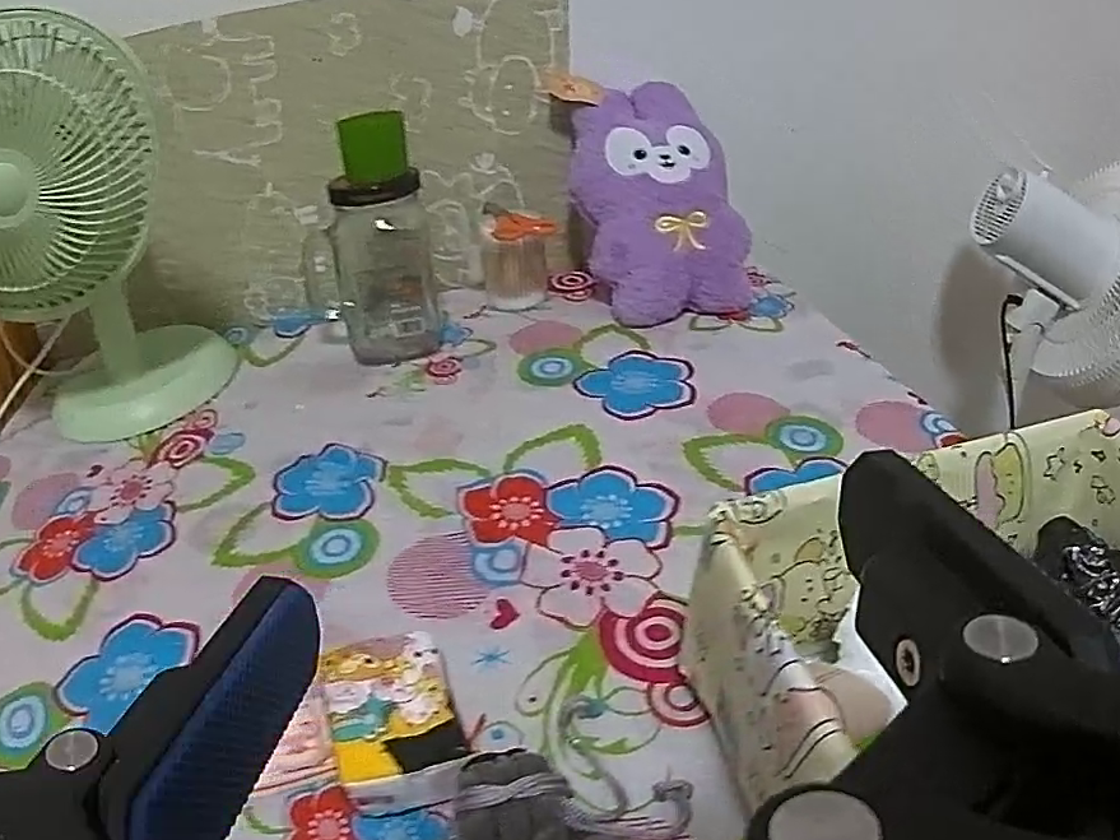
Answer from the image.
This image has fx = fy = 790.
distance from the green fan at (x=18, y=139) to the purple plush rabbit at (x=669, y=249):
48 cm.
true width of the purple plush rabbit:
12 cm.
